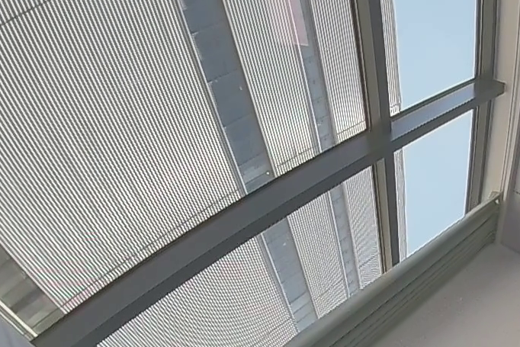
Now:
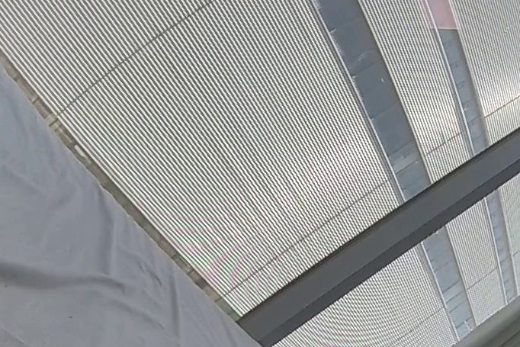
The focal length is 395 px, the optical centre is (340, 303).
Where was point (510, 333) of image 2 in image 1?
[326, 346]
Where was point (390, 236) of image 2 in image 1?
[193, 249]
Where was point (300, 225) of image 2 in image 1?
[97, 236]
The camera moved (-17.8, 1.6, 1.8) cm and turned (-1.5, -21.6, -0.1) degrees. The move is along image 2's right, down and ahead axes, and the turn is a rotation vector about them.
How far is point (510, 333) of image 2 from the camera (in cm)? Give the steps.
Match in image 1: (326, 346)
Lens distortion: too large to triangulate
Depth by eye: about 193.2 cm
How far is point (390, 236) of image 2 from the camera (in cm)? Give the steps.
Match in image 1: (193, 249)
Lens distortion: too large to triangulate
Depth by eye: about 147.4 cm
